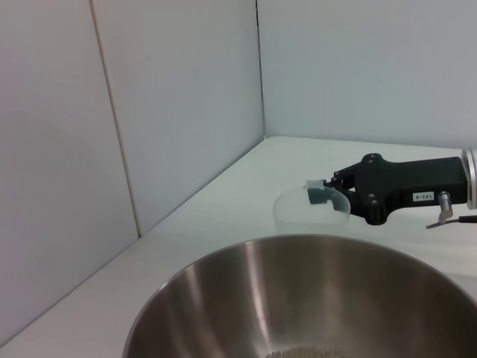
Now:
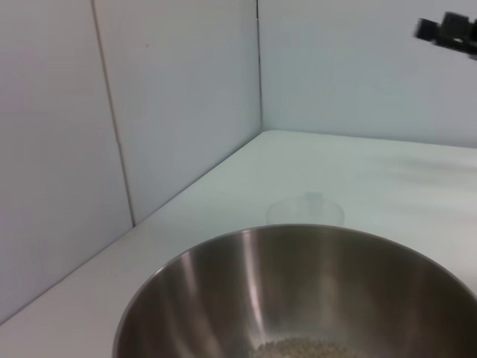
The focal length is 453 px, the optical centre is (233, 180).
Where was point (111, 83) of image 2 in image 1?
[113, 98]
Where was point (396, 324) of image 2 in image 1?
[401, 332]
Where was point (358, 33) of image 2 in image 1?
[358, 37]
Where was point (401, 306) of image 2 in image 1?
[405, 314]
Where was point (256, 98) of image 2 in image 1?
[258, 104]
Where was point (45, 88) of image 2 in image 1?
[48, 106]
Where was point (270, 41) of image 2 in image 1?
[270, 48]
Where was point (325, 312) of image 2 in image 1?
[330, 321]
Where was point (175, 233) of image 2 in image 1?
[180, 243]
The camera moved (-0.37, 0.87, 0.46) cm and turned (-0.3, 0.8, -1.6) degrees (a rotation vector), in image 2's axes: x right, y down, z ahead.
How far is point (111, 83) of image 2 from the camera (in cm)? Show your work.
Match in image 1: (113, 98)
Lens distortion: small
Corrected for the turn = (113, 98) rotated by (0.3, -0.8, 1.6) degrees = (108, 92)
Parallax in y = 92 - 83 = 9 px, too small to triangulate
Depth by eye ≈ 49.7 cm
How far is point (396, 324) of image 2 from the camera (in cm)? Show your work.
Match in image 1: (401, 332)
Lens distortion: small
Corrected for the turn = (401, 332) rotated by (0.3, -0.8, 1.6) degrees = (389, 333)
Parallax in y = 333 - 324 = 9 px, too small to triangulate
Depth by eye ≈ 34.3 cm
